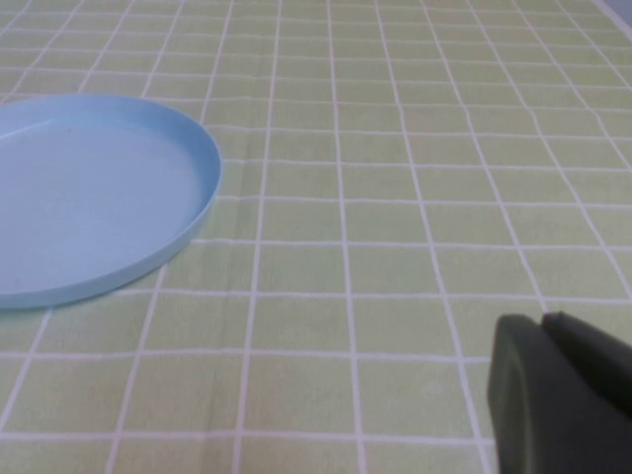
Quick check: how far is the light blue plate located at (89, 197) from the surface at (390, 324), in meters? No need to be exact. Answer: 0.19m
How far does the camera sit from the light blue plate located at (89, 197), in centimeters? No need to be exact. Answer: 36cm
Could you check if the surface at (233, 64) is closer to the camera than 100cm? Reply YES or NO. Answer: YES
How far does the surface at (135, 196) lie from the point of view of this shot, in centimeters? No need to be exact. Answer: 36cm
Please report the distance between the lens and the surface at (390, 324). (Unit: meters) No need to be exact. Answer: 0.30m
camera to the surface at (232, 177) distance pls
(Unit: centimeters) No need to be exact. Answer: 38cm
